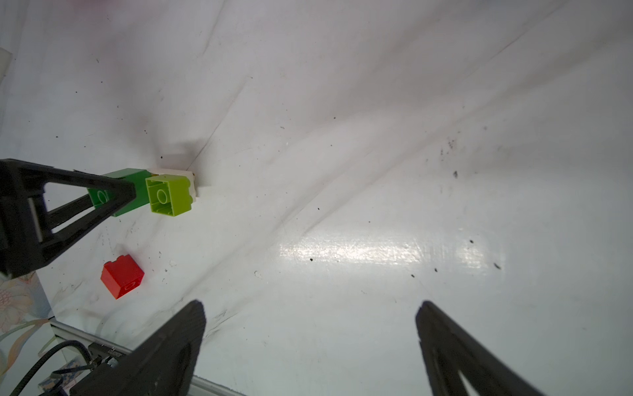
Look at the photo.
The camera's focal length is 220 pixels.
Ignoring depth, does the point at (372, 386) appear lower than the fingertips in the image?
yes
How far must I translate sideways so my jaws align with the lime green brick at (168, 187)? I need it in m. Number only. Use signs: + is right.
-0.133
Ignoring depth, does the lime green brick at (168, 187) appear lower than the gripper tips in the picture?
no
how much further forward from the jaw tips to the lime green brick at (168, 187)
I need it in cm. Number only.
12.1
